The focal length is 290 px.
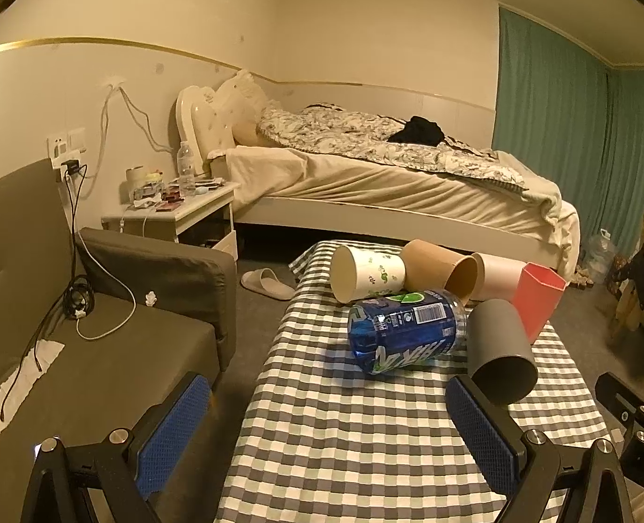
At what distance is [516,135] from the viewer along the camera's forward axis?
2.209 metres

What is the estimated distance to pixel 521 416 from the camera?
206 mm

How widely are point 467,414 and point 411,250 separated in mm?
305

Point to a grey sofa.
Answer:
(80,348)

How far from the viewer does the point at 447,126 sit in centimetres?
231.6

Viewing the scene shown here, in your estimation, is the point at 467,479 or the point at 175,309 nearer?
the point at 467,479

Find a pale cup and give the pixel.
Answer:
(496, 275)

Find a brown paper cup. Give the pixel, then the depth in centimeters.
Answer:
(440,268), 32.3 centimeters

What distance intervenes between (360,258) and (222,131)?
4.739 feet

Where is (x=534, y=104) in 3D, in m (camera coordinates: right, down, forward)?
(2.119, -1.683, 2.004)

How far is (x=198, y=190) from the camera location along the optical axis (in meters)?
1.001

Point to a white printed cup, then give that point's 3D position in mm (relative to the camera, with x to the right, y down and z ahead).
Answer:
[368, 273], at (54, 14, 337)

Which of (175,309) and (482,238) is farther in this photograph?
(482,238)

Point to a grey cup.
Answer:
[501, 348]

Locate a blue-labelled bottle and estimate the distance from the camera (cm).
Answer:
(405, 334), 23.7 cm

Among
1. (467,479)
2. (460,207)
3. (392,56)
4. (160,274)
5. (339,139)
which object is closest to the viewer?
(467,479)

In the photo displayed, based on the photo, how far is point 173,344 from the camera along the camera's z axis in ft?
1.786

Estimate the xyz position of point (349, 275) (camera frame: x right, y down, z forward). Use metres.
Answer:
(0.032, 0.017, 0.341)

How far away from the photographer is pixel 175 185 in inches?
42.64

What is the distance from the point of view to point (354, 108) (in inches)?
94.56

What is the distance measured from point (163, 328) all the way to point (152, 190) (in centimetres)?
56.7

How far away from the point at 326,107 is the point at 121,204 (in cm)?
154.3

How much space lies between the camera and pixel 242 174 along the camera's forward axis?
1.290 m
